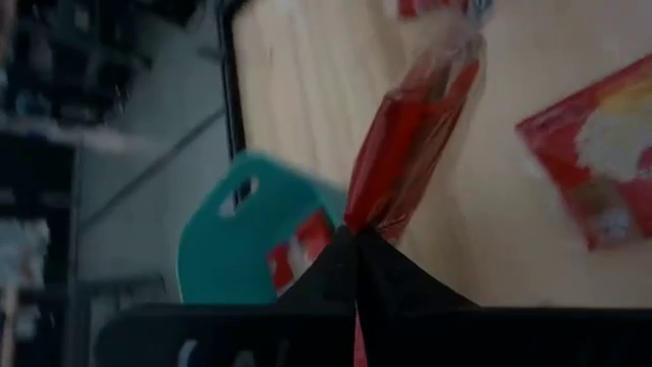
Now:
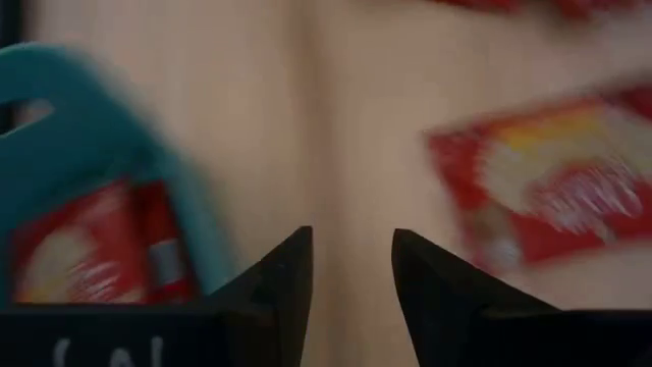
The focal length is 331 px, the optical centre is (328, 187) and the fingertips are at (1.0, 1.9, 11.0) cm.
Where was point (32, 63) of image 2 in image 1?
[252, 164]
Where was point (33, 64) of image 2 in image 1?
[252, 165]
